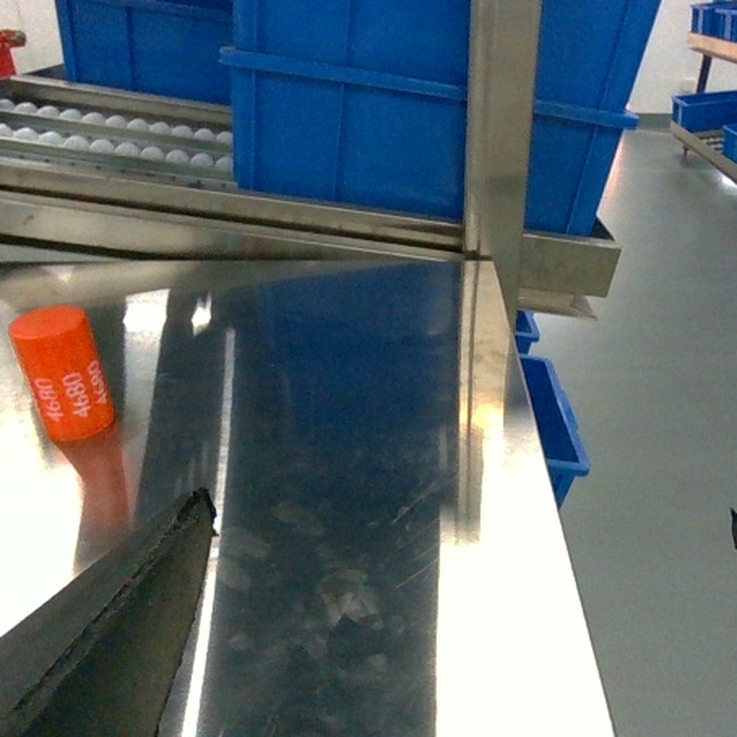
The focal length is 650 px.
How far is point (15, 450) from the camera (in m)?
0.440
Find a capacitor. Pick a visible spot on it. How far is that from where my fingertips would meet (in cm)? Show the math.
Where the fingertips would meet: pixel (470, 507), depth: about 10.1 cm
Capacitor: pixel (62, 374), depth: about 42.4 cm
Forward = object depth - fingertip depth = 42.4 - 10.1 = 32.3 cm
Right of the fingertips: about -23.9 cm
Down from the fingertips: about -1.4 cm
Straight-line distance = sqrt(forward^2 + right^2 + down^2) = sqrt(32.3^2 + (-23.9)^2 + (-1.4)^2) = 40.2 cm
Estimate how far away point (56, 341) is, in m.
0.414
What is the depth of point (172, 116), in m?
1.132
